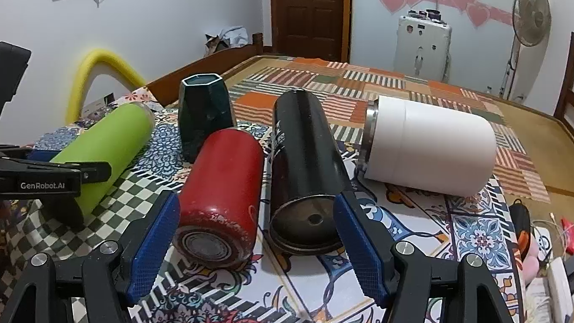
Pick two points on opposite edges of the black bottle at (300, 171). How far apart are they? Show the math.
Actual size ≈ 5.7 cm
Endpoints: (271, 170), (347, 174)
Apparent size = √((347 - 271)² + (174 - 170)²) = 76 px
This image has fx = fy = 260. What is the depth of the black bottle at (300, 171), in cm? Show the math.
Depth = focal length × actual size / apparent size = 260 × 5.7 / 76 = 19.5 cm
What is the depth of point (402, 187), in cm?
23.4
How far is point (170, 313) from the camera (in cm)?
13.6
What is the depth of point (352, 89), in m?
0.974
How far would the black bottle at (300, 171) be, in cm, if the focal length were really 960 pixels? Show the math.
Depth = focal length × actual size / apparent size = 960 × 5.7 / 76 = 72.0 cm
